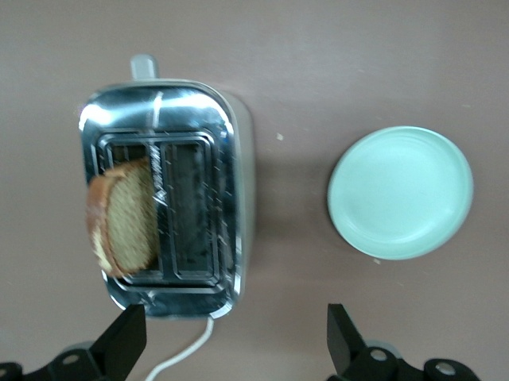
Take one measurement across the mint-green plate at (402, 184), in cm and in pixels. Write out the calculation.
Physical size ≈ 20.1 cm
Opposite edges: (400, 126), (400, 259)
Size in the image = 259 - 126 = 133 px
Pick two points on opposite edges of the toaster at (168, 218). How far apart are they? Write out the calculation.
Physical size ≈ 24.5 cm
Opposite edges: (164, 79), (172, 317)
Size in the image = sqrt((172 - 164)^2 + (317 - 79)^2) = 238 px
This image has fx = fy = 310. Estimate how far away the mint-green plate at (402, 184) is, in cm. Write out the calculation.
Distance from the camera = focal length * physical size / size in the image = 310 * 20.1 / 133 = 46.8 cm
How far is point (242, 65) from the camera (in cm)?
43.5
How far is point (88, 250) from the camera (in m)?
0.52
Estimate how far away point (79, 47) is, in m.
0.44
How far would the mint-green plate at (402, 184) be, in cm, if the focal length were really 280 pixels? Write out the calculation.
Distance from the camera = focal length * physical size / size in the image = 280 * 20.1 / 133 = 42.3 cm
